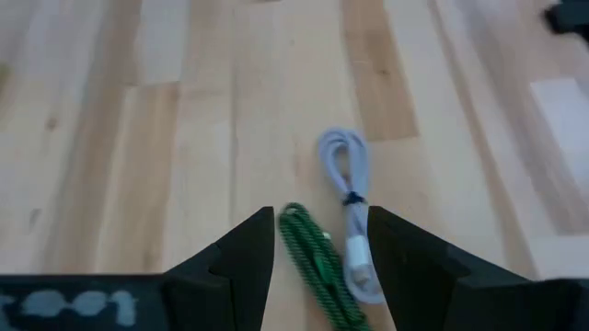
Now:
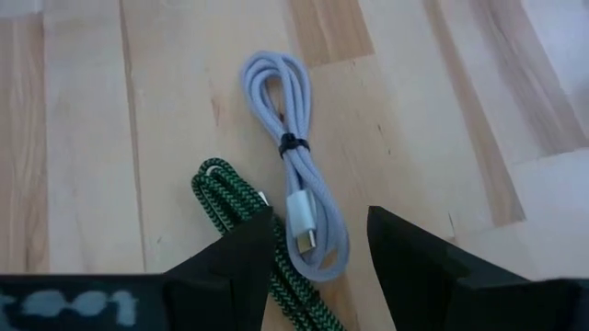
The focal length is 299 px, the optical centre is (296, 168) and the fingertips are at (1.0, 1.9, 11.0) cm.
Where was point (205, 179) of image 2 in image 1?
[287, 217]
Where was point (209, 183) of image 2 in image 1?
[290, 221]
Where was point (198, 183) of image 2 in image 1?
[281, 219]
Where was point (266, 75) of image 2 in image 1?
[337, 146]
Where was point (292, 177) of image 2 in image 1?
[352, 224]
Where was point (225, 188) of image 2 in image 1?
[301, 226]
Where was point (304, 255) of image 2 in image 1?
[358, 283]
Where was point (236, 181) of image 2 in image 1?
[309, 222]
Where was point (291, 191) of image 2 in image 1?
[350, 234]
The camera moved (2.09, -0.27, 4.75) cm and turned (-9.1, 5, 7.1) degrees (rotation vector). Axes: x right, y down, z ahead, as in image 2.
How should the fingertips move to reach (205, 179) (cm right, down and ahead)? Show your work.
Same point in image 1: (287, 217)
Lens distortion: small
Without the rotation = (287, 217) rotated by (9.1, -5, -7.1) degrees = (264, 172)
Disparity in x = 264 - 205 = 59 px
Pixels from centre = 264 - 296 = -32 px
Depth = (focal length × move right - pixels from centre × move ahead) / disparity = (299 × 2.09 - (-32) × 4.75) / 59 = (624.91 - (-152)) / 59 = 776.91 / 59 = 13.2 cm
Right of the camera = (x - centre x) × depth / focal length = (205 - 296) × 13.2 / 299 = -4.0 cm
Down from the camera = (y - centre y) × depth / focal length = (179 - 168) × 13.2 / 299 = 0.5 cm
Offset = (right, down, depth) - fingertips = (-4.0, 0.5, 13.2) - (1.0, 1.9, 11.0) = (-5.0, -1.4, 2.2) cm
Between the fingers? no
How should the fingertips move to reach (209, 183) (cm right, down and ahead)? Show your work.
Same point in image 1: (290, 221)
Lens distortion: small
Without the rotation = (290, 221) rotated by (9.1, -5, -7.1) degrees = (268, 175)
Disparity in x = 268 - 209 = 59 px
Pixels from centre = 268 - 296 = -28 px
Depth = (focal length × move right - pixels from centre × move ahead) / disparity = (299 × 2.09 - (-28) × 4.75) / 59 = (624.91 - (-133)) / 59 = 757.91 / 59 = 12.8 cm
Right of the camera = (x - centre x) × depth / focal length = (209 - 296) × 12.8 / 299 = -3.7 cm
Down from the camera = (y - centre y) × depth / focal length = (183 - 168) × 12.8 / 299 = 0.6 cm
Offset = (right, down, depth) - fingertips = (-3.7, 0.6, 12.8) - (1.0, 1.9, 11.0) = (-4.7, -1.3, 1.8) cm
Between the fingers? no
